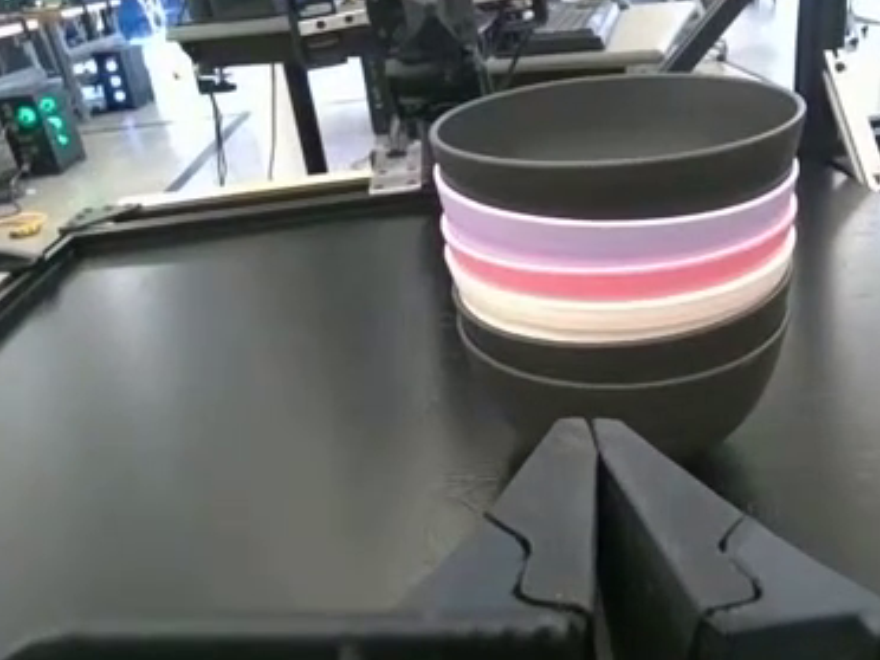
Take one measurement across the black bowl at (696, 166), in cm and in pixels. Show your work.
Physical size ≈ 13.3 cm
Opposite edges: (434, 146), (796, 146)
Apparent size = 796 − 434 = 362 px
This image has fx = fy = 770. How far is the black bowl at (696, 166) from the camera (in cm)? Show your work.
Depth = focal length × physical size / apparent size = 770 × 13.3 / 362 = 28.3 cm
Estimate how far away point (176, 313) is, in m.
0.586
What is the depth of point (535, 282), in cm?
28.4
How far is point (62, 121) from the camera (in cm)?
495.9
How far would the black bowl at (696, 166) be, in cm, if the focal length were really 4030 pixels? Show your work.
Depth = focal length × physical size / apparent size = 4030 × 13.3 / 362 = 148.1 cm
